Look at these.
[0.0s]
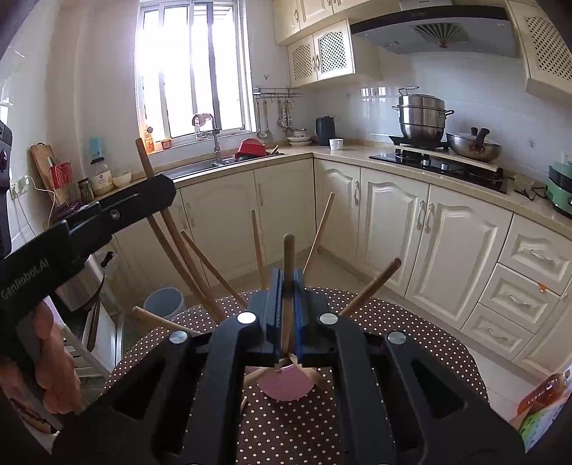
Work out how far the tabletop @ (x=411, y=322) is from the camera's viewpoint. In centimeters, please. 29.4
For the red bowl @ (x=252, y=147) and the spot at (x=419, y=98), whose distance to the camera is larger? red bowl @ (x=252, y=147)
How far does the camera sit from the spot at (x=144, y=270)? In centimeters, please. 103.7
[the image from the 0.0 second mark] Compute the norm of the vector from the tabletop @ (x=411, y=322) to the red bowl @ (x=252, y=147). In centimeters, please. 135.1
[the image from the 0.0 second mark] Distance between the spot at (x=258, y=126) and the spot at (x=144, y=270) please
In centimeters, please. 139.2
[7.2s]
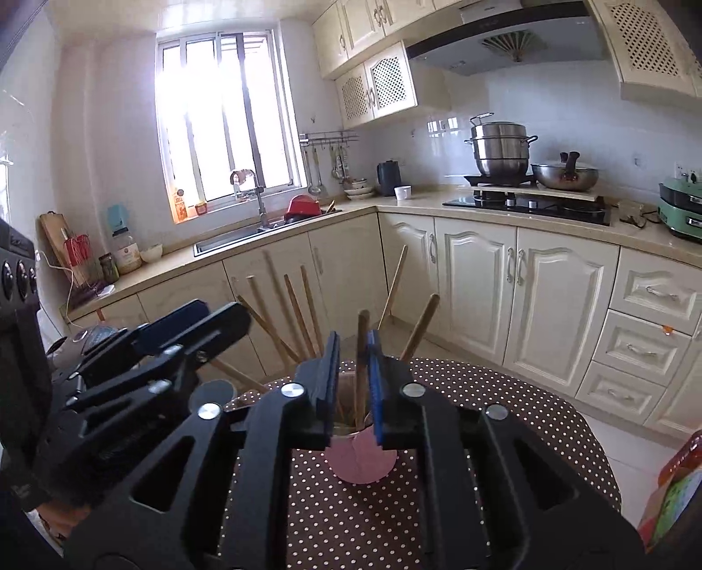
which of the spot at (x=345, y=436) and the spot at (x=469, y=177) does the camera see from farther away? spot at (x=469, y=177)
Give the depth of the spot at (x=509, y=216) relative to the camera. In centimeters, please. 84.6
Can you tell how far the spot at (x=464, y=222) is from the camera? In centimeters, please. 102.8
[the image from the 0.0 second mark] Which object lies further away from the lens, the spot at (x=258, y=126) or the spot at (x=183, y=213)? spot at (x=258, y=126)
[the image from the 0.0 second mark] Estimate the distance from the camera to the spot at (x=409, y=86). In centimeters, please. 112.6
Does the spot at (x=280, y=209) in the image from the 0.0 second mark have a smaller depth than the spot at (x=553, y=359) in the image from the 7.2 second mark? No
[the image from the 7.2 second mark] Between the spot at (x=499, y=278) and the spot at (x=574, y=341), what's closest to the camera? spot at (x=574, y=341)
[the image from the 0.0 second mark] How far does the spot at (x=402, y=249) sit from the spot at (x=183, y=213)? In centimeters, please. 115.3
